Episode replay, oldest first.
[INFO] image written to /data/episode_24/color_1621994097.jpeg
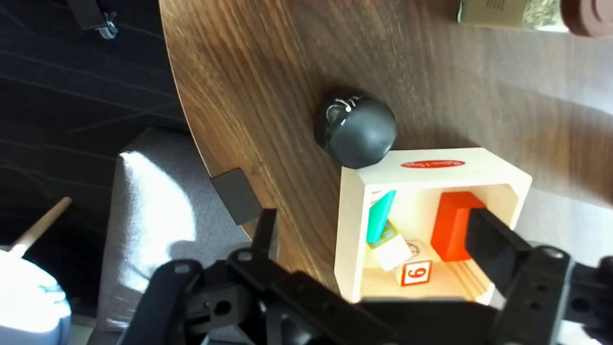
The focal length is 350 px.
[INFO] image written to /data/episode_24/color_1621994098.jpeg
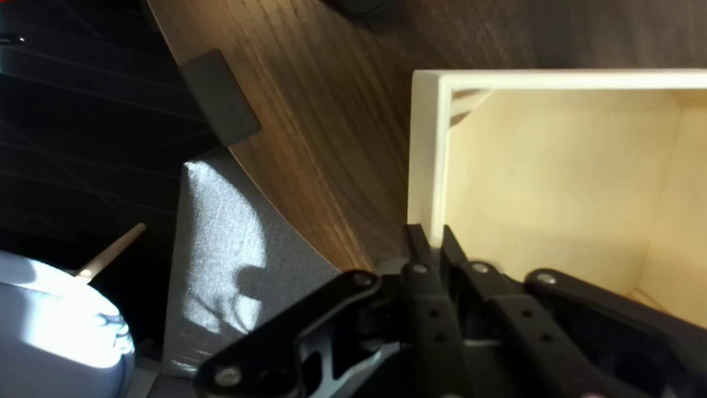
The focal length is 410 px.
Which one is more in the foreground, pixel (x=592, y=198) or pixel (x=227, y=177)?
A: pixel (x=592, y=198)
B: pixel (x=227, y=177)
A

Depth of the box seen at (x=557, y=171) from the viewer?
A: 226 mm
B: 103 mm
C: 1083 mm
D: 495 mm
A

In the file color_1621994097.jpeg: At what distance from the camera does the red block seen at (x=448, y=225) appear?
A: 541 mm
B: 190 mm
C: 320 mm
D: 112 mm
C

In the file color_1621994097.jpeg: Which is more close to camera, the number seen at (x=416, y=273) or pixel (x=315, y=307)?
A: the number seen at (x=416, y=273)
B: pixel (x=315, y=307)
B

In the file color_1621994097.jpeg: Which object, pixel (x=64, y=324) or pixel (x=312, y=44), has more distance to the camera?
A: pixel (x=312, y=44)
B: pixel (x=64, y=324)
B

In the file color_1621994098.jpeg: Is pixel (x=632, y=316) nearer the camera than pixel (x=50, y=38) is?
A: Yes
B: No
A

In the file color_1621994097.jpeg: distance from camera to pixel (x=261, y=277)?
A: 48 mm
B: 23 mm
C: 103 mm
C

